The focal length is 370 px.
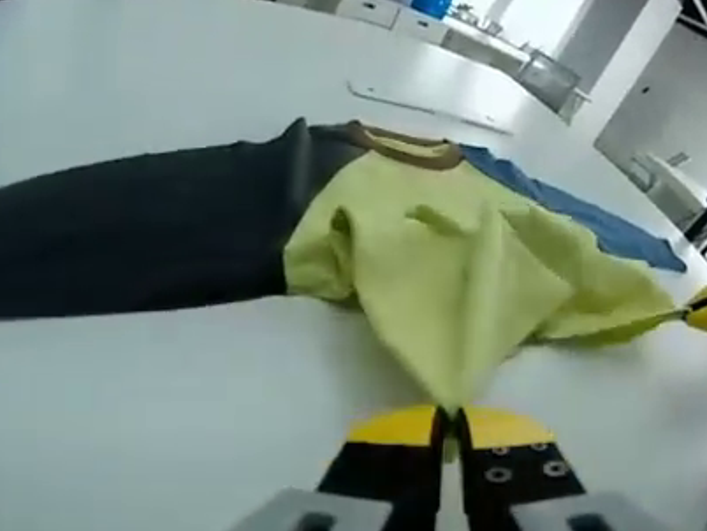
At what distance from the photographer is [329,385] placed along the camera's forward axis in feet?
0.558

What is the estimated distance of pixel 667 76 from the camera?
3.133 m

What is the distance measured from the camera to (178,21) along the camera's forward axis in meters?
0.482

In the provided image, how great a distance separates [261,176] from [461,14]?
5.794 m

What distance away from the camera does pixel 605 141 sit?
414.1cm

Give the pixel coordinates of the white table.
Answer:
[97,419]

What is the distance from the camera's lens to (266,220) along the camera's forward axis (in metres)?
0.230

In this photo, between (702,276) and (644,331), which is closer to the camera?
(644,331)

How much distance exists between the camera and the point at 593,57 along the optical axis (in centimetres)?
315.3

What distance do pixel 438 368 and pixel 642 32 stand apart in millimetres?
4901

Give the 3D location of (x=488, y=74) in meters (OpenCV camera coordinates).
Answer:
(0.364, -0.556, 0.921)

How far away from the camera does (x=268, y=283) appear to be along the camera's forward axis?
200 millimetres

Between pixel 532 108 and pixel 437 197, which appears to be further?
pixel 532 108

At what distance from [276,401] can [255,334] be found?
0.036 metres

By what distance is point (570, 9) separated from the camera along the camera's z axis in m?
3.866

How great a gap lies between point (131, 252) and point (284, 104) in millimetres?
243

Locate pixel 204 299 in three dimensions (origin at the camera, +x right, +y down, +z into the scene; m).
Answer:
(-0.078, 0.018, 0.181)

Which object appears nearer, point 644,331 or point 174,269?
point 174,269
